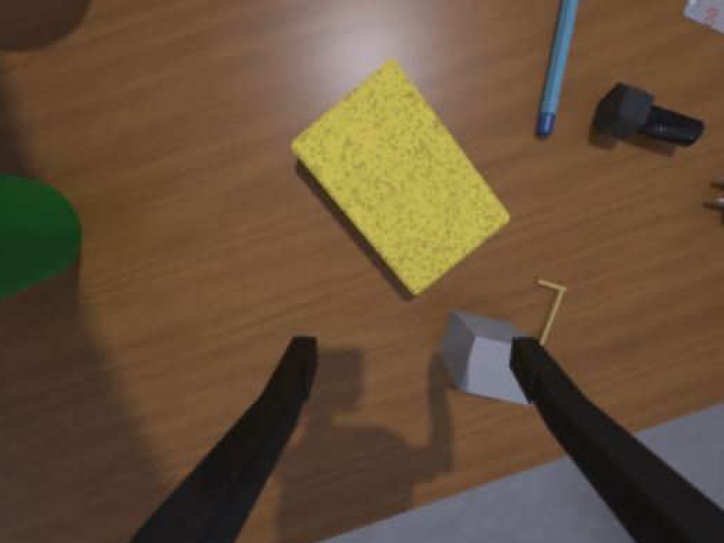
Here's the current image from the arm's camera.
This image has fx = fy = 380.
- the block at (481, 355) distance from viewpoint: 19.5 centimetres
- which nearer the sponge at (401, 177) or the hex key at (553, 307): the sponge
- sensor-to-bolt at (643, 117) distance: 19.3 centimetres
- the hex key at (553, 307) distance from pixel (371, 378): 12.5 centimetres
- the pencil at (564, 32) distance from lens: 19.9 centimetres
